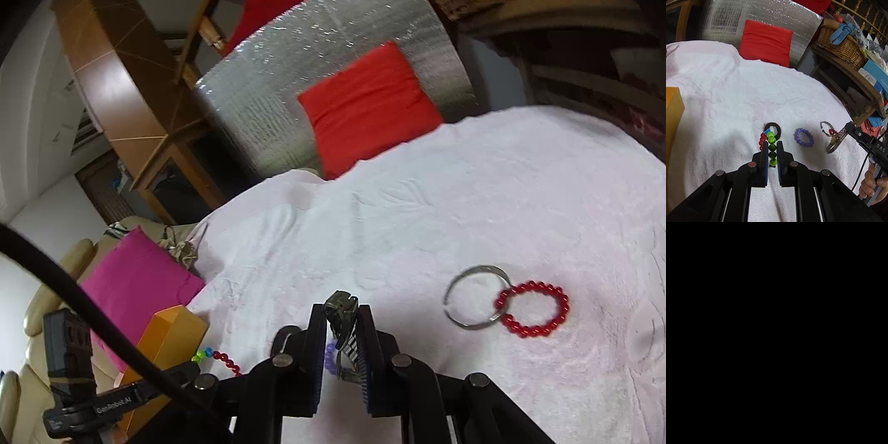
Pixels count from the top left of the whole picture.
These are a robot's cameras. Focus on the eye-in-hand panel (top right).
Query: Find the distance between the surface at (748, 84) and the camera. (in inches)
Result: Its depth is about 14 in.
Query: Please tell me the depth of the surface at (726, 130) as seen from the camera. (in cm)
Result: The surface at (726, 130) sits about 20 cm away.
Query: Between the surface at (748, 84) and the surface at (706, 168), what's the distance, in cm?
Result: Roughly 29 cm.
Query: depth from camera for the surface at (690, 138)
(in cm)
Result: Roughly 15 cm.
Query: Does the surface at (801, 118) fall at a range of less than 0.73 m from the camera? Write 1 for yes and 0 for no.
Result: 1
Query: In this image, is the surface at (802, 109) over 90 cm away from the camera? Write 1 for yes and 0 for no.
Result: 0
